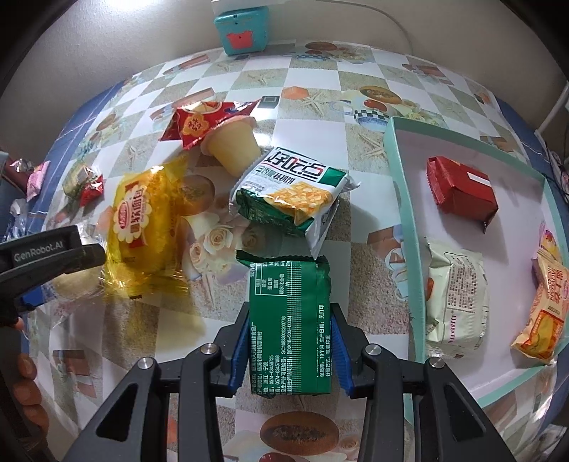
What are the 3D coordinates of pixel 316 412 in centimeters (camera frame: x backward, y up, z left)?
(-11.3, -10.5, -1.8)

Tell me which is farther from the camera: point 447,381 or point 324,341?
point 324,341

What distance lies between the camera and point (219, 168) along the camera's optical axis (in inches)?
6.74

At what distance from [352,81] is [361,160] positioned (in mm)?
145

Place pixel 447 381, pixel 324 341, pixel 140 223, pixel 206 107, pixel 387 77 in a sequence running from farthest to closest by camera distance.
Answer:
1. pixel 387 77
2. pixel 206 107
3. pixel 140 223
4. pixel 324 341
5. pixel 447 381

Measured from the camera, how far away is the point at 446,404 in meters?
0.04

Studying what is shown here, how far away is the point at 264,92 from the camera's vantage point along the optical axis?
202 mm

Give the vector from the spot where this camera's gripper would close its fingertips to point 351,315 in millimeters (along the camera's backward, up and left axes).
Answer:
(-2, -5, -39)

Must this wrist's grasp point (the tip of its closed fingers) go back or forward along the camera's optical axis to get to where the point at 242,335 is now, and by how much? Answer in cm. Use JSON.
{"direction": "back", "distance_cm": 4.0}

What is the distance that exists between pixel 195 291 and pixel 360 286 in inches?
4.40

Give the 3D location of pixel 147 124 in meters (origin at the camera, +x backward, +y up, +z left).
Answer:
(-0.205, 0.163, 0.182)

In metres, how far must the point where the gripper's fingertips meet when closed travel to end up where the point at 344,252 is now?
0.05

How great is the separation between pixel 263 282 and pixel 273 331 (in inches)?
0.96

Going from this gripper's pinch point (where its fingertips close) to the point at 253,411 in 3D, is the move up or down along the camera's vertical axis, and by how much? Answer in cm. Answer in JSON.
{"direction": "down", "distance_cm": 7.0}

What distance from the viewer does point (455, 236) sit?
0.457 ft

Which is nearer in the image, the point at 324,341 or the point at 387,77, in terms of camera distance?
the point at 324,341

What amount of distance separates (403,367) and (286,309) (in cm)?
5.9

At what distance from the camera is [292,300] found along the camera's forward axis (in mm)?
101

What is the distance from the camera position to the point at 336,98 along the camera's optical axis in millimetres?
192

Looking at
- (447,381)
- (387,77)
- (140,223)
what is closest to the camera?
(447,381)

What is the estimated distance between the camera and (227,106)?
14.9 centimetres

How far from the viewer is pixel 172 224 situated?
13.6 cm

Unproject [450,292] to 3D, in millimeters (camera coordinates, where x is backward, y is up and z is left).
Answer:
(-111, -27, -104)

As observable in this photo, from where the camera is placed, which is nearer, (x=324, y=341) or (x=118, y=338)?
(x=324, y=341)

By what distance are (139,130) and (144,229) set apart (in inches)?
7.75

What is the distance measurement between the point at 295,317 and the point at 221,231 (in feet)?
0.29

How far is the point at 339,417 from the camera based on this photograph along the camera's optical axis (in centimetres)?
11.1
